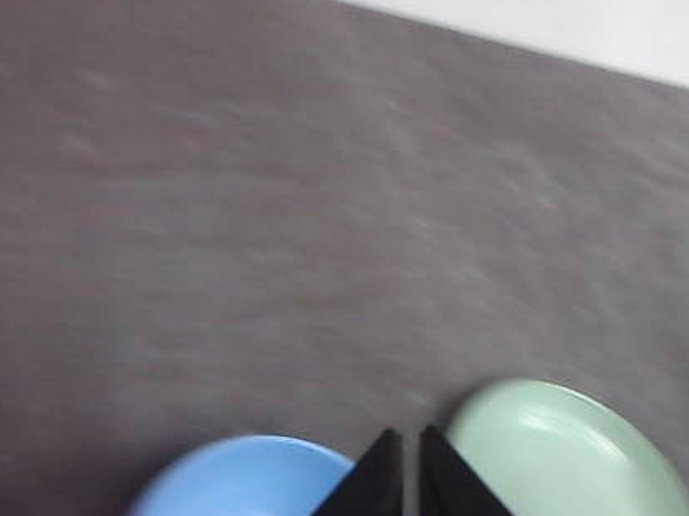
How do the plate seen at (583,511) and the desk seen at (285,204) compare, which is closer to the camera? the plate
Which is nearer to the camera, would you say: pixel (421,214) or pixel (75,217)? pixel (75,217)
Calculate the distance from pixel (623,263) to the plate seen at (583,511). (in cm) 30.2cm
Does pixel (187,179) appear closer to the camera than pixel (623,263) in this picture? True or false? true
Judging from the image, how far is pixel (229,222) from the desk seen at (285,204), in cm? 5.3cm
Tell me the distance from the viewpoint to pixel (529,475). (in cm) 48.8cm
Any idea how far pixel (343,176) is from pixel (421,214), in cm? 7.3cm
